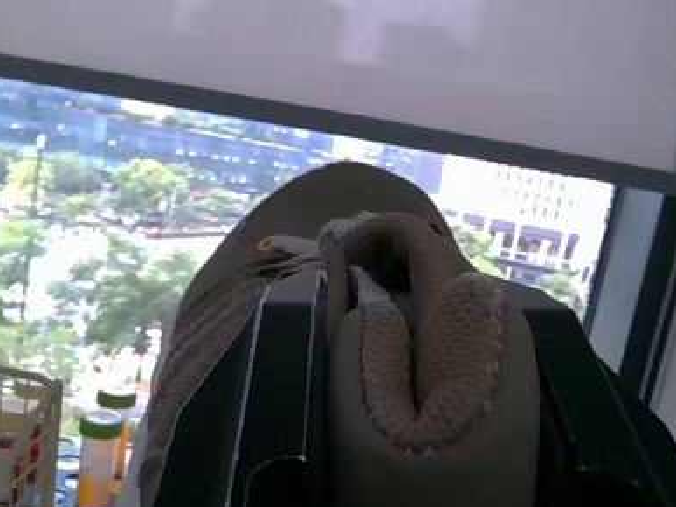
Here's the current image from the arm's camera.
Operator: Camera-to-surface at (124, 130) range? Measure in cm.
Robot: roughly 95.8 cm
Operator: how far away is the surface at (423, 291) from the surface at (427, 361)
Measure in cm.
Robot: roughly 1.0 cm
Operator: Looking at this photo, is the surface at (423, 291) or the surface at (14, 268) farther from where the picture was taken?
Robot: the surface at (14, 268)
